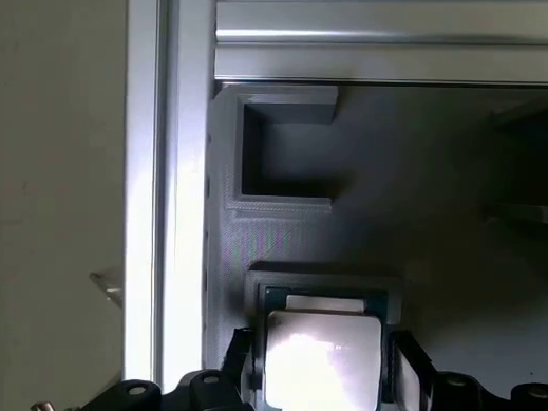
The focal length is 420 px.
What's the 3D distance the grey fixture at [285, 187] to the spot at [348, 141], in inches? In the real scene, the grey fixture at [285, 187] and the spot at [348, 141] are separated by 1.2 in, point to point.
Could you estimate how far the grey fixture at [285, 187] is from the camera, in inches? The grey fixture at [285, 187] is at a depth of 6.3 in.
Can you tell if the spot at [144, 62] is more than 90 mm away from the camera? Yes.
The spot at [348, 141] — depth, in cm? From where the picture was taken, the spot at [348, 141] is about 15.7 cm away.
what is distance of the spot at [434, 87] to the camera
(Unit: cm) Along the camera's viewing axis, the spot at [434, 87] is 16.0 cm out.
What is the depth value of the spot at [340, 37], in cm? From the viewpoint of this photo, the spot at [340, 37] is 16.2 cm away.
